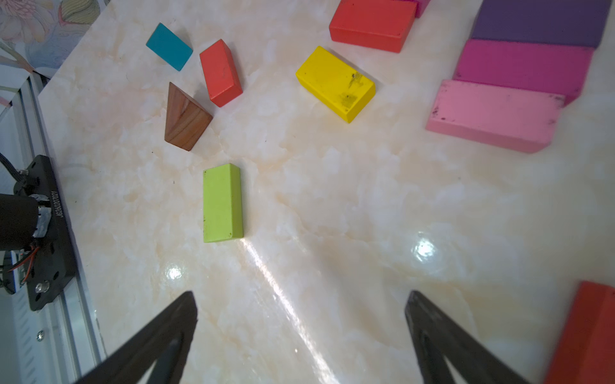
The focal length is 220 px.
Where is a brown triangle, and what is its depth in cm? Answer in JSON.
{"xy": [189, 119], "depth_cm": 20.4}
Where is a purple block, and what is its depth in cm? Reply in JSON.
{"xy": [543, 21], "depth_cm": 12.8}
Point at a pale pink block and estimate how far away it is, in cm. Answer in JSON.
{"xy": [507, 117], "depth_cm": 12.6}
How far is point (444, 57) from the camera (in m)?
0.158
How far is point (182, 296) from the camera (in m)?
0.083
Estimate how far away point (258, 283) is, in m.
0.171
